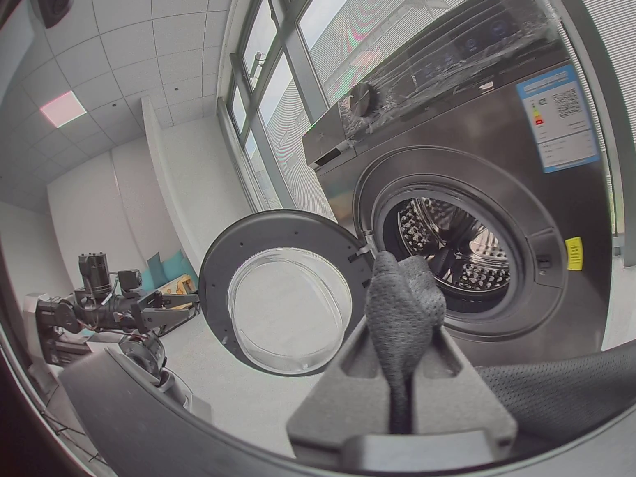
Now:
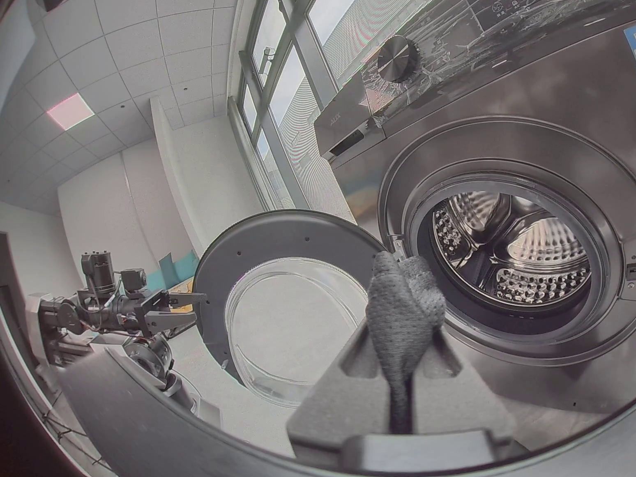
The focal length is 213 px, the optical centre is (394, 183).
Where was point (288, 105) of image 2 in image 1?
[275, 106]
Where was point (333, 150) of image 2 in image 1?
[317, 162]
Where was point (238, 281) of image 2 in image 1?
[239, 268]
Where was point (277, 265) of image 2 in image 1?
[272, 254]
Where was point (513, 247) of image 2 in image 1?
[474, 244]
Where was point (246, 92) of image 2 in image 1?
[235, 93]
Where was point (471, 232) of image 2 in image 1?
[438, 231]
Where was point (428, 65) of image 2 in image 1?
[383, 108]
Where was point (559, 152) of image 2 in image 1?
[474, 172]
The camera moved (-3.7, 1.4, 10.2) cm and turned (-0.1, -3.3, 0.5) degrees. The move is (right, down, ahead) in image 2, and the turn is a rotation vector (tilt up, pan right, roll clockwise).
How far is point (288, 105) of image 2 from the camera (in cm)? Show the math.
Same point in image 1: (275, 106)
Lens distortion: too large to triangulate
Estimated depth ≈ 203.5 cm
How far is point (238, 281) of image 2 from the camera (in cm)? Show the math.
Same point in image 1: (239, 268)
Lens distortion: too large to triangulate
Estimated depth ≈ 31.7 cm
